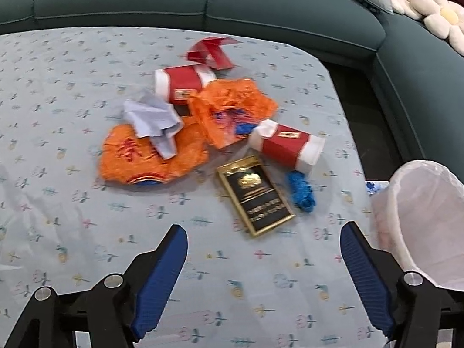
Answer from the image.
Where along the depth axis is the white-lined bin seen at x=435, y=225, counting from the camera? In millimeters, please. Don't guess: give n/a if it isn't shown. roughly 448mm
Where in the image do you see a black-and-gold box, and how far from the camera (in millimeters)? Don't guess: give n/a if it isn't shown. x=255, y=201, 301mm
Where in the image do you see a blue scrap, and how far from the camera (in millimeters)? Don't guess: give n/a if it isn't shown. x=301, y=193, 306mm
